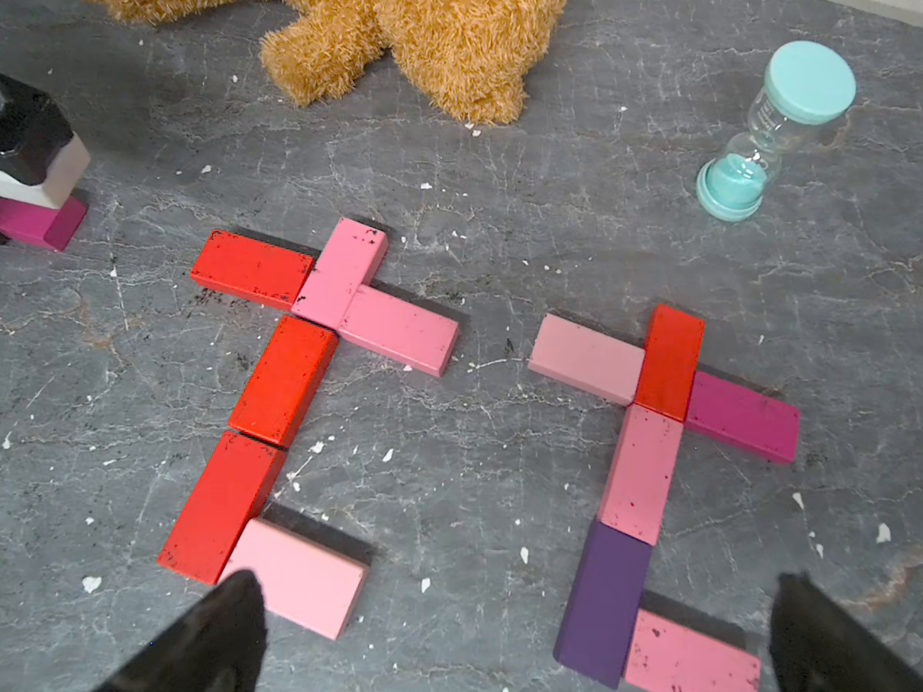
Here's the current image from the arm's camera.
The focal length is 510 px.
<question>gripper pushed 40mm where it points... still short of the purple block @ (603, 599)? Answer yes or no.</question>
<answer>Yes</answer>
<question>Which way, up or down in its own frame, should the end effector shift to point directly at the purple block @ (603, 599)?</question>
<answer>Down</answer>
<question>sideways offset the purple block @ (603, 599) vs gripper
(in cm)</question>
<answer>Right 3.6cm</answer>
